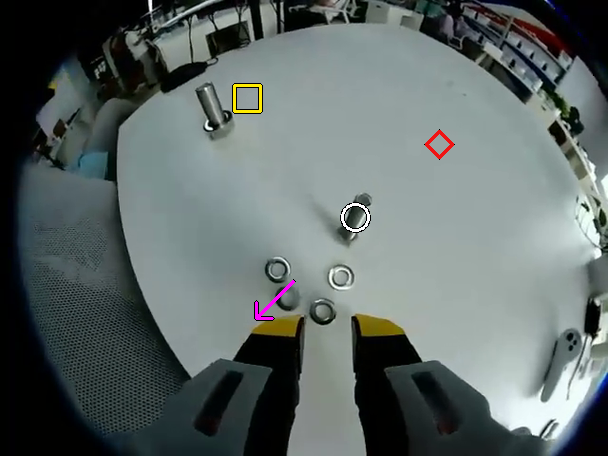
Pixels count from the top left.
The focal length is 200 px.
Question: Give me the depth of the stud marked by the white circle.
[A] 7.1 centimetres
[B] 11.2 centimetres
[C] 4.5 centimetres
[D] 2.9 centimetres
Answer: [B]

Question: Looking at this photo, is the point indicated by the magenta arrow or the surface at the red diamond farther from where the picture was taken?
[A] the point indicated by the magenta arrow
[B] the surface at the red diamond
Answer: [B]

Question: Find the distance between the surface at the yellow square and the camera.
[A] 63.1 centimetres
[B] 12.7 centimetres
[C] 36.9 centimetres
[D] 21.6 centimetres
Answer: [D]

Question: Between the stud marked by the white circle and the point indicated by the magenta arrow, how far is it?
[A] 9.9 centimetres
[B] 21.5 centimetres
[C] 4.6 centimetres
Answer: [A]

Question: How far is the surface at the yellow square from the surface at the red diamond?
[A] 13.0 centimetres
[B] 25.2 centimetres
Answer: [B]

